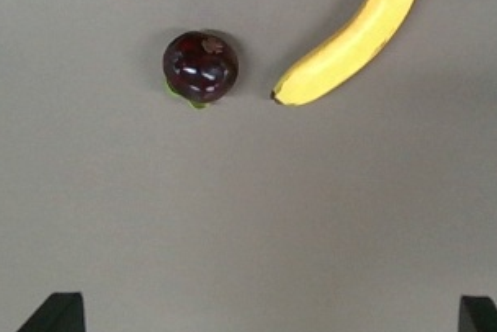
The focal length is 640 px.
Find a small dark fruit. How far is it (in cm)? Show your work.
Location: (201, 66)
Endpoints: (173, 40), (225, 92)
Apparent size = √((225 - 173)² + (92 - 40)²) = 74 px
Physical size ≈ 5.9 cm
Depth = focal length × physical size / apparent size = 640 × 5.9 / 74 = 51.0 cm
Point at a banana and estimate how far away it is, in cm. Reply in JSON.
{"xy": [355, 44], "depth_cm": 51.4}
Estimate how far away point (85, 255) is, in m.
0.61
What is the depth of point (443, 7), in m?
0.55
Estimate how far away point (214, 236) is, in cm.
60.5
